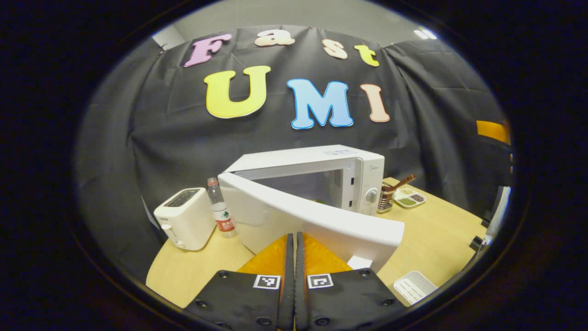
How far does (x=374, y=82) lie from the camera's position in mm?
746

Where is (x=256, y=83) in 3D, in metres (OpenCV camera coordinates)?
(-0.192, -0.483, 0.598)

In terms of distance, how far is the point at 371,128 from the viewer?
798mm

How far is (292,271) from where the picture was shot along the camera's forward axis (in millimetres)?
75

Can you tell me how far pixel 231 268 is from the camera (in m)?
0.29

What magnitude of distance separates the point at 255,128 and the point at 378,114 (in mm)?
774

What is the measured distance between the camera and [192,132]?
0.56 m

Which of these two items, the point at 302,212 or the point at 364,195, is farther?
the point at 364,195

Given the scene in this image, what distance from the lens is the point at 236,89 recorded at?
58.7cm

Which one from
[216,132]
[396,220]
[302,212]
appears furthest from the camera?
[216,132]

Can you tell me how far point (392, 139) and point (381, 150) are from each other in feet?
0.47

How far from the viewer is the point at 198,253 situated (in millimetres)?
324

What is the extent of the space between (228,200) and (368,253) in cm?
27.6

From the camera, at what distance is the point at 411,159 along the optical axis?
0.88 metres

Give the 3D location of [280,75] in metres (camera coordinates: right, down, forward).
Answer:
(-0.072, -0.560, 0.625)

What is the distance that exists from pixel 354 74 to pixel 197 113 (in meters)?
0.96

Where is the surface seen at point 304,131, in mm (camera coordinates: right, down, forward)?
(52, -218, 723)

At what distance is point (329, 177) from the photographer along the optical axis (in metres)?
0.46

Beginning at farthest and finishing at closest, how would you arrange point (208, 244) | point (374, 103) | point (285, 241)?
point (374, 103) > point (208, 244) > point (285, 241)

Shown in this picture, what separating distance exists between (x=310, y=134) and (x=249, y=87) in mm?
425

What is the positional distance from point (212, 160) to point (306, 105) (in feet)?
1.85

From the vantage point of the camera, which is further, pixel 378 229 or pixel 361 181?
pixel 361 181
